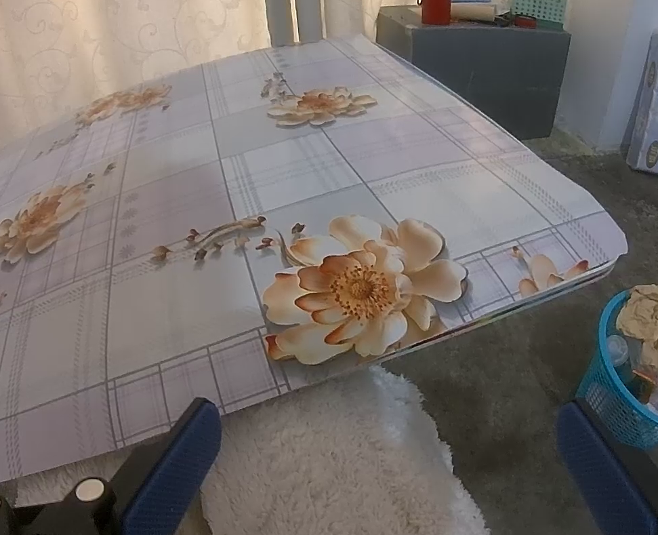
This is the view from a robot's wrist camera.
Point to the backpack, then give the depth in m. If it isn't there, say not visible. not visible
Point to the flowered plaid oilcloth. If it isn't there, say not visible. x=179, y=240
